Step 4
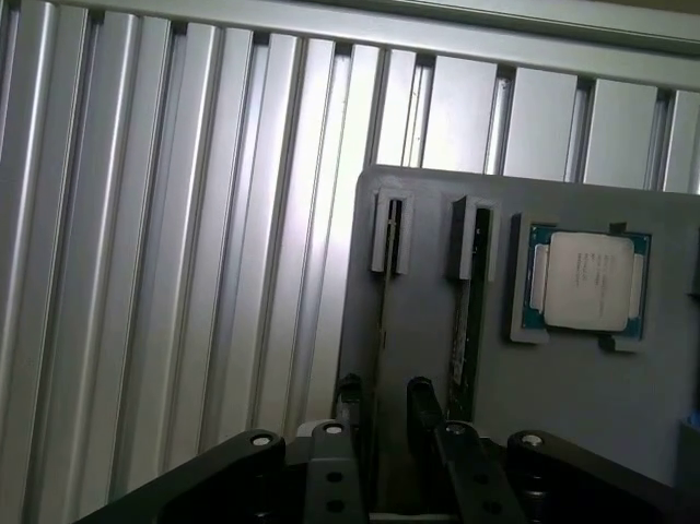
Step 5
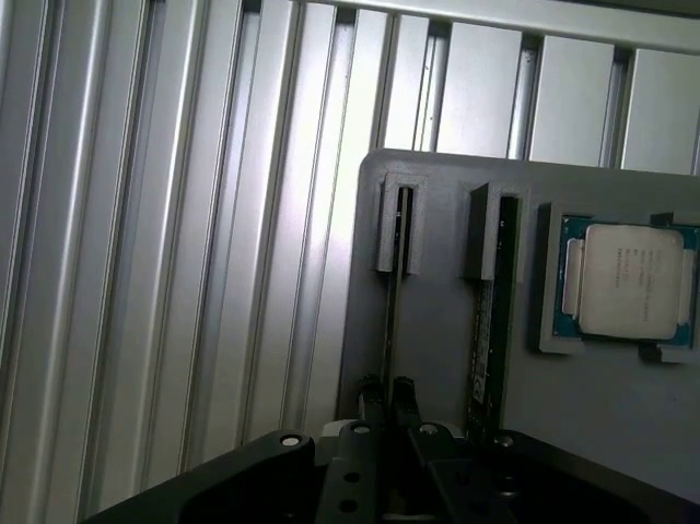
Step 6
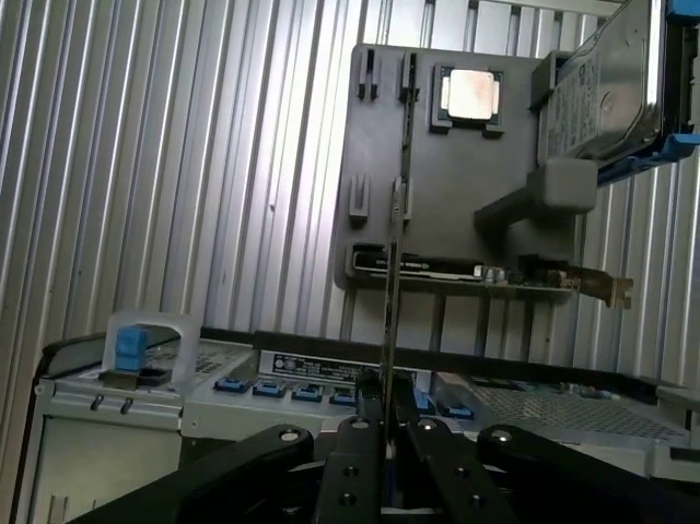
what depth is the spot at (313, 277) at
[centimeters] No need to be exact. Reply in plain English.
From where the picture was taken, the spot at (313, 277) is about 37 centimetres away.
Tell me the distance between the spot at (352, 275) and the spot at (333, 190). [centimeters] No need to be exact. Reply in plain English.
The real-world distance between the spot at (352, 275) and the spot at (333, 190) is approximately 9 centimetres.
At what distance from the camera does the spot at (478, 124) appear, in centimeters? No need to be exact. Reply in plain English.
The range from the camera to the spot at (478, 124) is 37 centimetres.
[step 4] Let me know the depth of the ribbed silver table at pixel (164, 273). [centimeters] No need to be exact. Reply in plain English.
From where the picture was taken, the ribbed silver table at pixel (164, 273) is about 20 centimetres away.
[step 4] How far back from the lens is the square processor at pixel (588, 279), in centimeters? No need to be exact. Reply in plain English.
The camera depth at the square processor at pixel (588, 279) is 19 centimetres.
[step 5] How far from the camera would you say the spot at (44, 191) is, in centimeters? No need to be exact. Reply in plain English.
The estimated depth of the spot at (44, 191) from the camera is 18 centimetres.
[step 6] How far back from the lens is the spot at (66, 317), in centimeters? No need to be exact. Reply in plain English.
The camera is separated from the spot at (66, 317) by 36 centimetres.
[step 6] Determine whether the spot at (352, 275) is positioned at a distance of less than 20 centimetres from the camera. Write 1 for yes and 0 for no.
0
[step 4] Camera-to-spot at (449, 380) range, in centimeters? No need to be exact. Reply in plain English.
The spot at (449, 380) has a depth from the camera of 20 centimetres.
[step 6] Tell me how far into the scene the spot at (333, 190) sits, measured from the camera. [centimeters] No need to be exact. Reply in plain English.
The distance from the camera to the spot at (333, 190) is 38 centimetres.
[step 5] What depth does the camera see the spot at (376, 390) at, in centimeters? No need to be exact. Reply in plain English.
The z-distance from the camera to the spot at (376, 390) is 15 centimetres.
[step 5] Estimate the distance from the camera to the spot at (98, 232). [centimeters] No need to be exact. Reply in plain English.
The range from the camera to the spot at (98, 232) is 18 centimetres.
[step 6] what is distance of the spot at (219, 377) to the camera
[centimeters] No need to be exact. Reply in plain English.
The camera is separated from the spot at (219, 377) by 25 centimetres.
